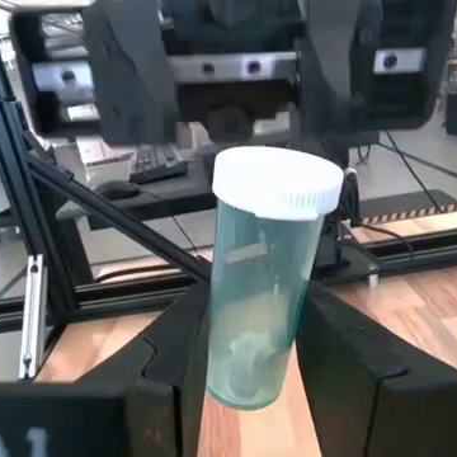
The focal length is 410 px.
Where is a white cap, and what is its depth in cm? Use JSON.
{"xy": [278, 183], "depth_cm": 8.0}
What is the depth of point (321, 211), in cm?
8.4
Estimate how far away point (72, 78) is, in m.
0.18
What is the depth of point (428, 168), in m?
3.57
